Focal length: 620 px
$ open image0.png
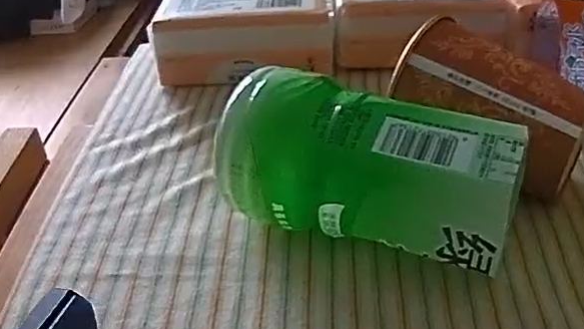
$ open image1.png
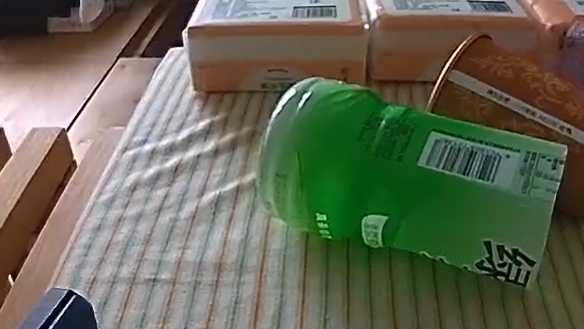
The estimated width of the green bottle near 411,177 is 5.7 centimeters.
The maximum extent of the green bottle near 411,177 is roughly 11.5 centimeters.
